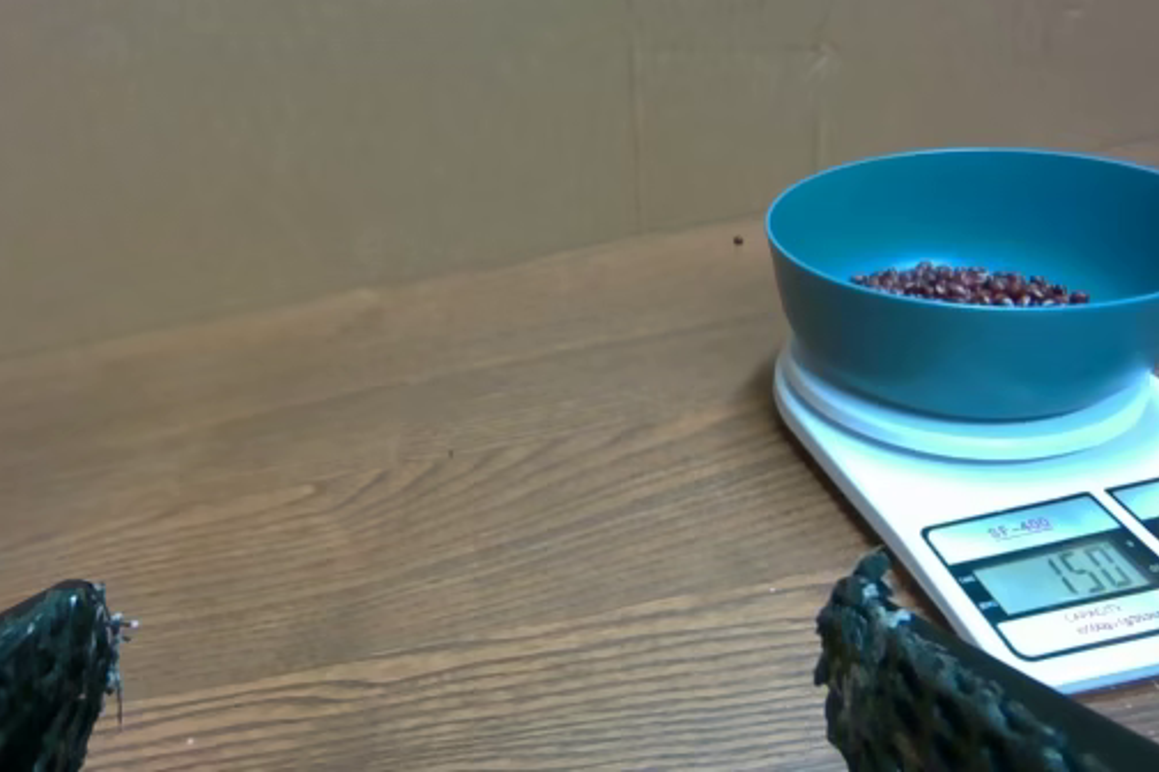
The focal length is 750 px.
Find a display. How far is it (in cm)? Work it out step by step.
Position in the image: (1079, 573)
Opposite edges: (989, 592), (1130, 561)
Size in pixels = sqrt((1130 - 989)^2 + (592 - 561)^2) = 144 px
Physical size: about 5.1 cm
Distance from the camera = focal length * physical size / size in pixels = 750 * 5.1 / 144 = 26.6 cm
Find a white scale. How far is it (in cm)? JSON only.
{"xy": [1038, 518], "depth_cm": 27.3}
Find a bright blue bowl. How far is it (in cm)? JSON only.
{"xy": [1088, 221], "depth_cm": 34.4}
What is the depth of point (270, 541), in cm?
36.9
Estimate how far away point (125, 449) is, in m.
0.47
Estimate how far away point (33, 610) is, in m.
0.08
